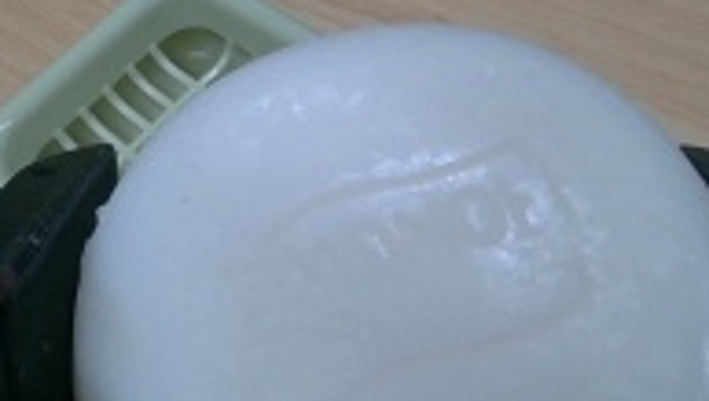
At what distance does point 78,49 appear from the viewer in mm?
207

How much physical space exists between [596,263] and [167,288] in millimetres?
40

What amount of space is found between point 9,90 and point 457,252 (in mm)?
212

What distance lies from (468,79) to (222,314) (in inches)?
1.32

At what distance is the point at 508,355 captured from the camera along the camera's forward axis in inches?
2.79

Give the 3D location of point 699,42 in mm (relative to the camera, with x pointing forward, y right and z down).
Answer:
(225, 97, -44)

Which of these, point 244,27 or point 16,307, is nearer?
point 16,307

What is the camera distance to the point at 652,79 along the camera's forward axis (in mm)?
221

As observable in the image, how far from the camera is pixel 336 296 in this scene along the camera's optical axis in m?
0.073

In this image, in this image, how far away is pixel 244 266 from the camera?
0.074 meters

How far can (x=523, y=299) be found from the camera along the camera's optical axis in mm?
72

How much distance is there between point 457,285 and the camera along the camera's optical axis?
0.238 ft

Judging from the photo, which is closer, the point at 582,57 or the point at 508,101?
the point at 508,101

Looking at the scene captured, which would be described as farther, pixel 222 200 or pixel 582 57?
pixel 582 57

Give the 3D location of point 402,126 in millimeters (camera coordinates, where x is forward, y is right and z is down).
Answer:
(78, 5, -7)

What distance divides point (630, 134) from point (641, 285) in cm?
1.6

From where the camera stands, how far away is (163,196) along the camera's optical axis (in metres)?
0.079
